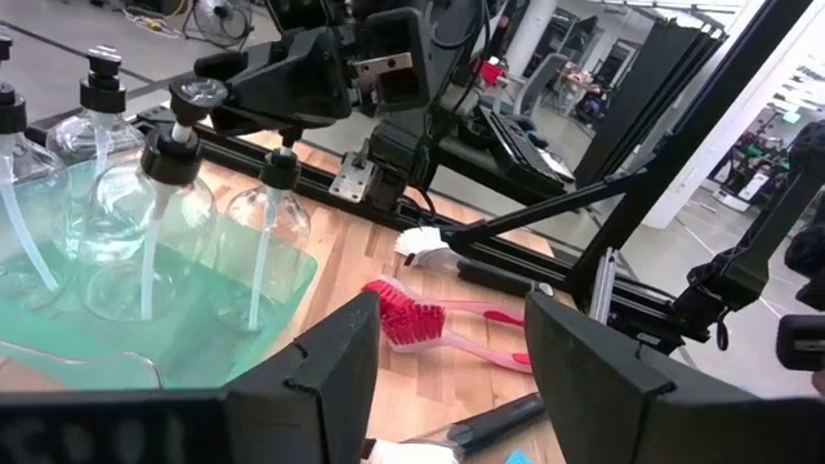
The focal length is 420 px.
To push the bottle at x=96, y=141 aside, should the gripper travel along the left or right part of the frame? left
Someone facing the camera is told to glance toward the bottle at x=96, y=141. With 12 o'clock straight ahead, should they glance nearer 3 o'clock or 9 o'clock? 3 o'clock
